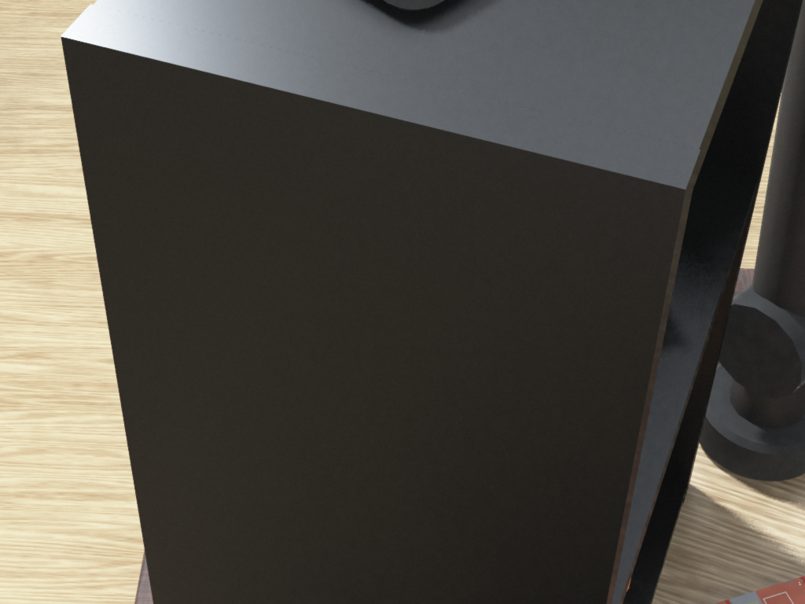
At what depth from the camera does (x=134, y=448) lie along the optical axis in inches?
22.77

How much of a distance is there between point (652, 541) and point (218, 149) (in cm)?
58.1

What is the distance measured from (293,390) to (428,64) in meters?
0.132

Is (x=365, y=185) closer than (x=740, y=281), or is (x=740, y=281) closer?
(x=365, y=185)

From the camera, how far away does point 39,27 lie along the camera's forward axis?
2.867 m

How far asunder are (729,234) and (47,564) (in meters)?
1.431

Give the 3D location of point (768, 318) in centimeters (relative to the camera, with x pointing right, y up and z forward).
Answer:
(22.0, -1.0, 93.5)

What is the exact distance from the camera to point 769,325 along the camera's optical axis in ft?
3.078

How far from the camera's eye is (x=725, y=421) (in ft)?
3.324

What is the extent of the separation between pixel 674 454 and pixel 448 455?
1.618ft

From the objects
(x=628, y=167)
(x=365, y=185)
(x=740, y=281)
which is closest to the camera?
(x=628, y=167)

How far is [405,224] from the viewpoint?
1.481ft

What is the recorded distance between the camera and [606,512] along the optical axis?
50.6 cm

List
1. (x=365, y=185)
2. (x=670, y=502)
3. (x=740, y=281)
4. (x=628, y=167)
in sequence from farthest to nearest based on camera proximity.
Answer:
(x=740, y=281) → (x=670, y=502) → (x=365, y=185) → (x=628, y=167)

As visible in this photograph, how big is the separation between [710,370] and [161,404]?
1.492ft

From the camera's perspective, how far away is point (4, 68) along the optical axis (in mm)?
2776

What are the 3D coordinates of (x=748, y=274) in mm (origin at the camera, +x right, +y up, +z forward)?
(260, 21, 1168)

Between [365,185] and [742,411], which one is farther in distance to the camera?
[742,411]

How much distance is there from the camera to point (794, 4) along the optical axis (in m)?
0.742

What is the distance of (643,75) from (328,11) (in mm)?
95

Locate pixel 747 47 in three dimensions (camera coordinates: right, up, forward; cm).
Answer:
(17.0, 12.5, 76.6)

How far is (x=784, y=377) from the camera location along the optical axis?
95.2 centimetres
